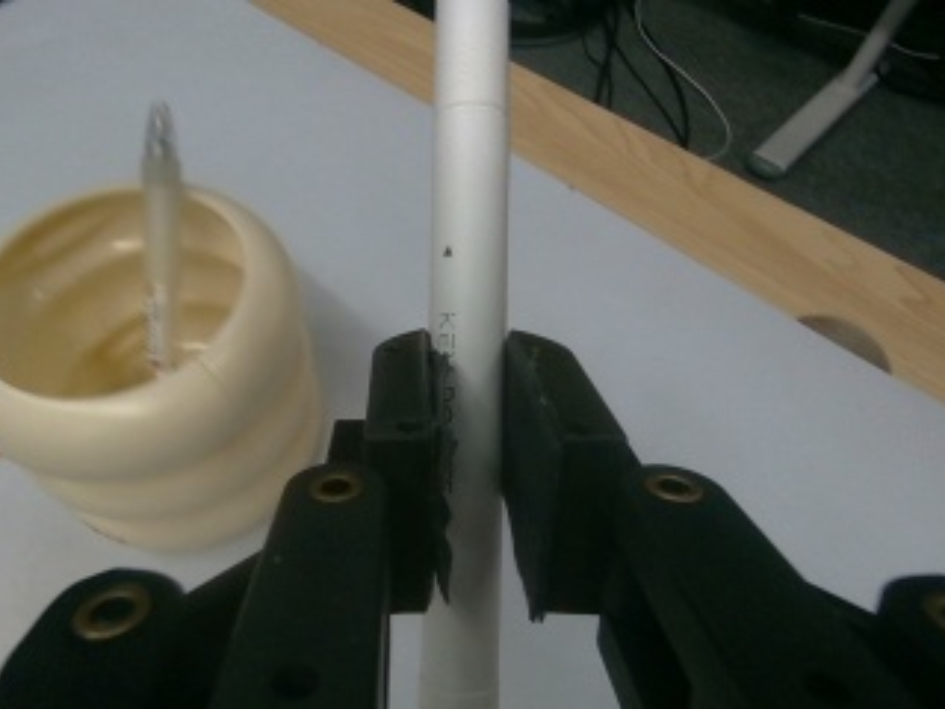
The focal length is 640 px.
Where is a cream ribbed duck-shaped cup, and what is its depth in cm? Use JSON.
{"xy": [166, 450], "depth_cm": 17.2}
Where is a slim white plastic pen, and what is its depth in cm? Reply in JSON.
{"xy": [459, 258], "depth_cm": 9.3}
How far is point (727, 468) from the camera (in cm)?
25.7
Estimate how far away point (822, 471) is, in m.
0.257
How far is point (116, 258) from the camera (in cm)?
23.0
